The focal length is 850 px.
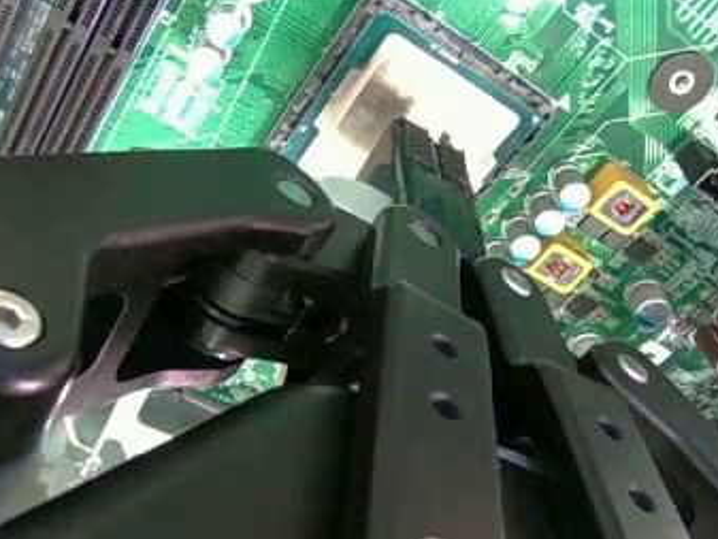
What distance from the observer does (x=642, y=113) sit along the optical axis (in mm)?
168

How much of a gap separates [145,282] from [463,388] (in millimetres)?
39

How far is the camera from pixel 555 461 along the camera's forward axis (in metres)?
0.096

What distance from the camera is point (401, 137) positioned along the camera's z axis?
15.5 centimetres

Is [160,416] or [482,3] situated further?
[160,416]

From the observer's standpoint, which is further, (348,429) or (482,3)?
(482,3)

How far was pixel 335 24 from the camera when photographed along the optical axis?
0.518ft

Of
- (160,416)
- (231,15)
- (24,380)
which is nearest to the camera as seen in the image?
(24,380)

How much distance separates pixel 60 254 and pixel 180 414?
0.127 m

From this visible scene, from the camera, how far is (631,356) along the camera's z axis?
0.130 meters

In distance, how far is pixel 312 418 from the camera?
3.32 inches

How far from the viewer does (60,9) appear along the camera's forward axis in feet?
0.498

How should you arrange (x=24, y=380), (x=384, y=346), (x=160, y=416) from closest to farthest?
(x=24, y=380) < (x=384, y=346) < (x=160, y=416)

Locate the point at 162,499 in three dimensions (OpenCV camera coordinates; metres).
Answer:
(-0.016, 0.019, 0.067)

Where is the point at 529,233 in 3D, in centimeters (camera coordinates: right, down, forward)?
(3.5, -0.7, 17.5)

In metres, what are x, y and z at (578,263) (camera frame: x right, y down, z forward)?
(0.046, -0.001, 0.179)

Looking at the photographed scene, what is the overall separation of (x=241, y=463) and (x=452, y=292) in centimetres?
5.0

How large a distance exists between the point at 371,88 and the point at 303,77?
0.045 ft

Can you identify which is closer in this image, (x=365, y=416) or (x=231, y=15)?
(x=365, y=416)

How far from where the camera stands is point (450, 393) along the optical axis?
0.089 meters

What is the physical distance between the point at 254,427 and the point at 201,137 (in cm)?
10.2

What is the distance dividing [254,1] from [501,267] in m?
0.066

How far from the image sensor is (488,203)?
180 mm
